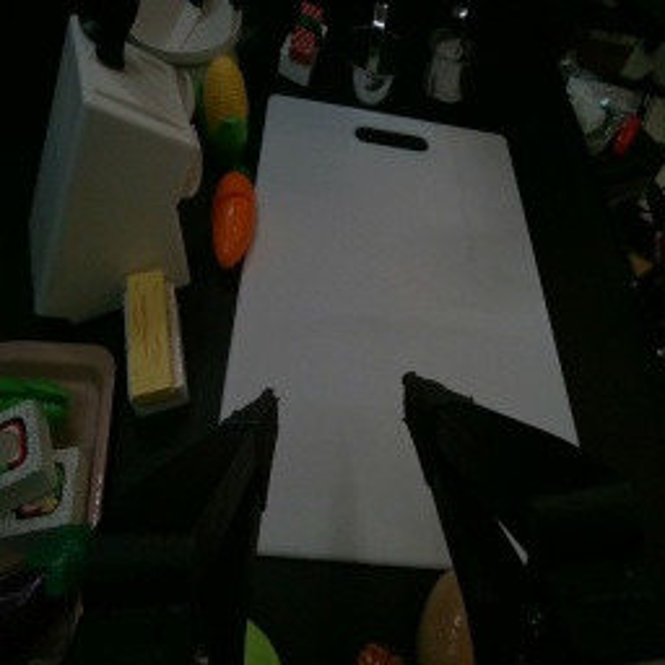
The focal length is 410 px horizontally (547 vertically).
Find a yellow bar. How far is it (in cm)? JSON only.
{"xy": [157, 338], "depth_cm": 29.4}
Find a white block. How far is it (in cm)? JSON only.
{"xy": [118, 144], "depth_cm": 24.5}
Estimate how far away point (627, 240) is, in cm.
46.1
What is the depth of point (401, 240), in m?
0.403
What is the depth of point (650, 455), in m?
0.345
